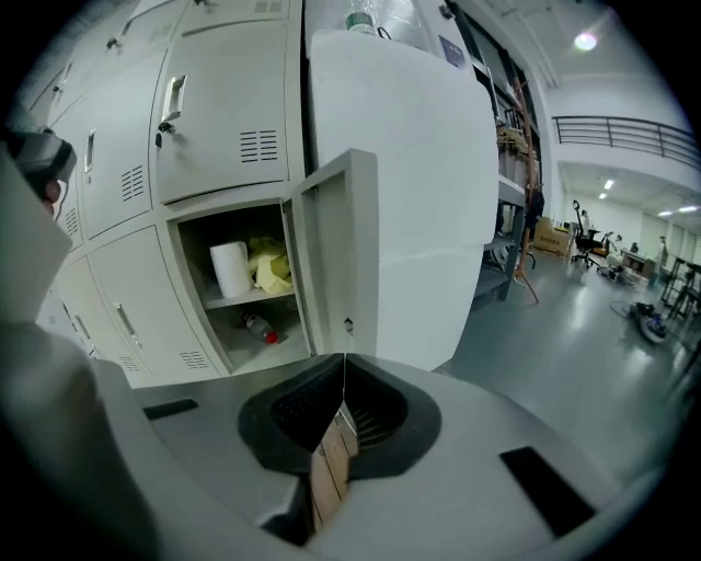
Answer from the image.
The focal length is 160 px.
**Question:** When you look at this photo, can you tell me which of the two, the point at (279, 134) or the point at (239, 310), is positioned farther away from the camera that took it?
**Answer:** The point at (239, 310)

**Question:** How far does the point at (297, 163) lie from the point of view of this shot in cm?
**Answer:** 27.3 cm

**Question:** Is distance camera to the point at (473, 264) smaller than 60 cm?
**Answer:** Yes

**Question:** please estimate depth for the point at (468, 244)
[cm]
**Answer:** 40.1 cm

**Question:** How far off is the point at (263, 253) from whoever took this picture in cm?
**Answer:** 42.2 cm

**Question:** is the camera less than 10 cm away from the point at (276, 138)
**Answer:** No

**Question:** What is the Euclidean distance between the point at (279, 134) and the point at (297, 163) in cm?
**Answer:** 6.9 cm

